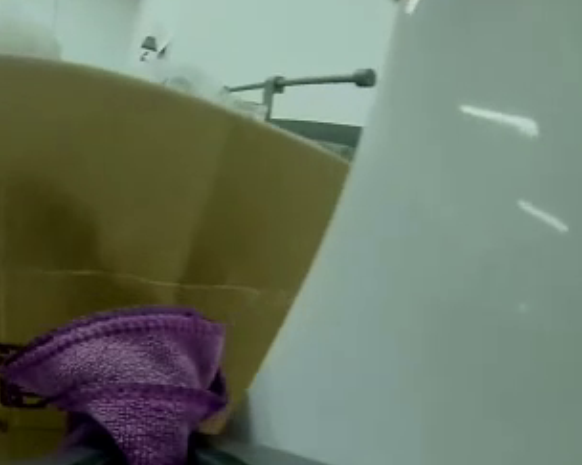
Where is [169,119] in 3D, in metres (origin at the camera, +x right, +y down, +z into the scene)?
(-0.068, -0.071, 0.164)

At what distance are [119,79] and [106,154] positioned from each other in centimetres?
4.4

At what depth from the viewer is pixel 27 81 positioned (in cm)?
10.8

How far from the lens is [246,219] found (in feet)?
0.710

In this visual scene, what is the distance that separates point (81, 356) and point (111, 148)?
0.126m

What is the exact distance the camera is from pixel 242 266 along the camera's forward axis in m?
0.229

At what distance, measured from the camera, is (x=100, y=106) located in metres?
0.138

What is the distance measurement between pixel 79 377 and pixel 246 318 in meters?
0.187

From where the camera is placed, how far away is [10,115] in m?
0.107

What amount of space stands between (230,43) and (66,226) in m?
0.701

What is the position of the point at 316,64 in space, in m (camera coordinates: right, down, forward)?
(0.052, -0.248, 0.440)

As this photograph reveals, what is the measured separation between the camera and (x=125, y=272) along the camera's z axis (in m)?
0.173

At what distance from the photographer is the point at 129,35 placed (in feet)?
7.673

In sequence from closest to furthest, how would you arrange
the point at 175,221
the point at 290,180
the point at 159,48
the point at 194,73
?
the point at 175,221 → the point at 290,180 → the point at 194,73 → the point at 159,48

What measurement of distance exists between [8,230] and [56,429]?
20.5 cm

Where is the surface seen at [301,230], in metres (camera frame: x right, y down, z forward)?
(0.009, -0.002, 0.252)

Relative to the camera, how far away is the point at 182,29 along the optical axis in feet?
3.319

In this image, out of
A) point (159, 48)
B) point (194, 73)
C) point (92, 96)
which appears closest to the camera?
point (92, 96)

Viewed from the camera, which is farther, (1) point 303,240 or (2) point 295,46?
(2) point 295,46

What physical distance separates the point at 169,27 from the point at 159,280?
1.461 m

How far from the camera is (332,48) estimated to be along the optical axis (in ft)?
1.378

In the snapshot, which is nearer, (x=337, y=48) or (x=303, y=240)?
(x=303, y=240)
